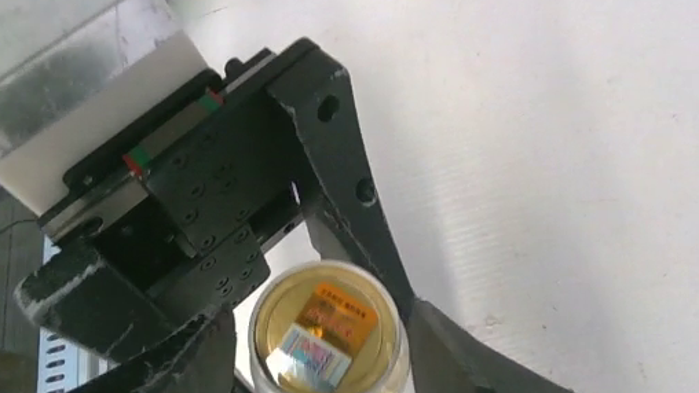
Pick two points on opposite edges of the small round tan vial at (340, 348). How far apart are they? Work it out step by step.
Physical span ≈ 4.1 cm
Opposite edges: (251, 354), (408, 345)
Span in the image = √((408 - 251)² + (354 - 345)²) = 157 px
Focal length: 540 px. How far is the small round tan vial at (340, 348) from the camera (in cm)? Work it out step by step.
Distance = focal length · physical span / span in the image = 540 · 4.1 / 157 = 14.1 cm
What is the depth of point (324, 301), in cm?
14.1
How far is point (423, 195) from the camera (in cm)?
33.8
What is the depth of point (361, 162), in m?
0.164
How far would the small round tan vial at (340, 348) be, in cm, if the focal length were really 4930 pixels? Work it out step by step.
Distance = focal length · physical span / span in the image = 4930 · 4.1 / 157 = 128.7 cm
